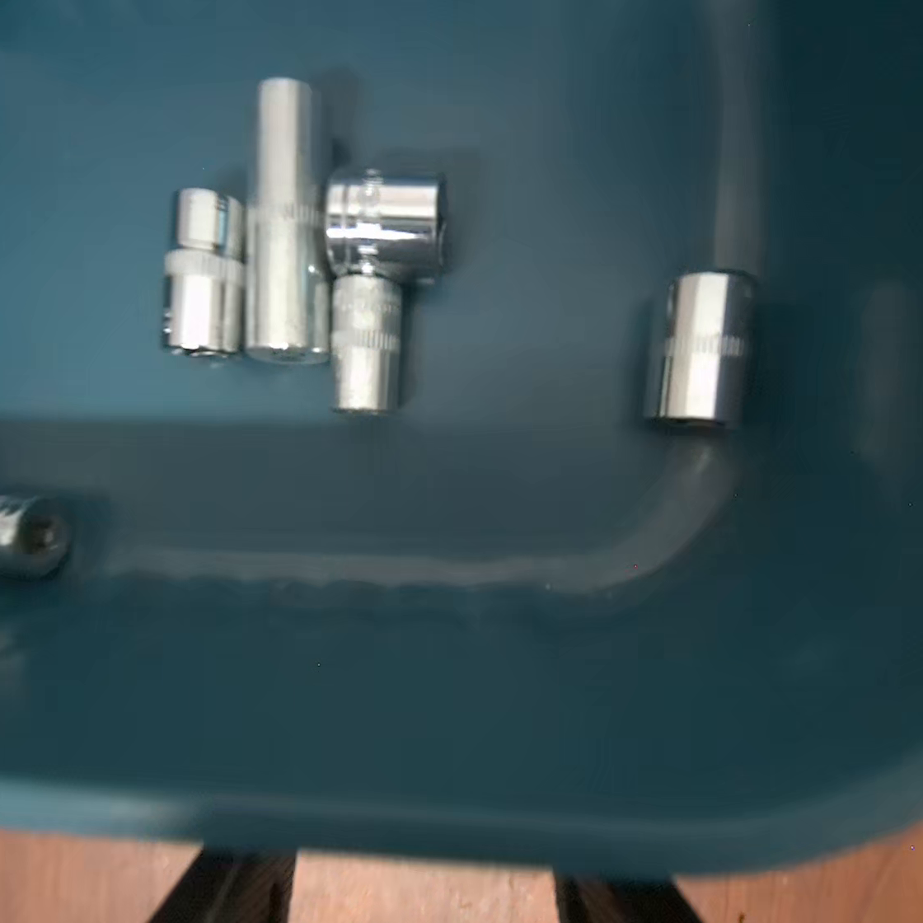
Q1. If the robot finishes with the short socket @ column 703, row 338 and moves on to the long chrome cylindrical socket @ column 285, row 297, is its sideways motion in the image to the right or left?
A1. left

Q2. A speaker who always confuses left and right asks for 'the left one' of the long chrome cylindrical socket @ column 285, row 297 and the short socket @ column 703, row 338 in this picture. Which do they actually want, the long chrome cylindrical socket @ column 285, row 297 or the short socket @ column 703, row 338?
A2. the short socket

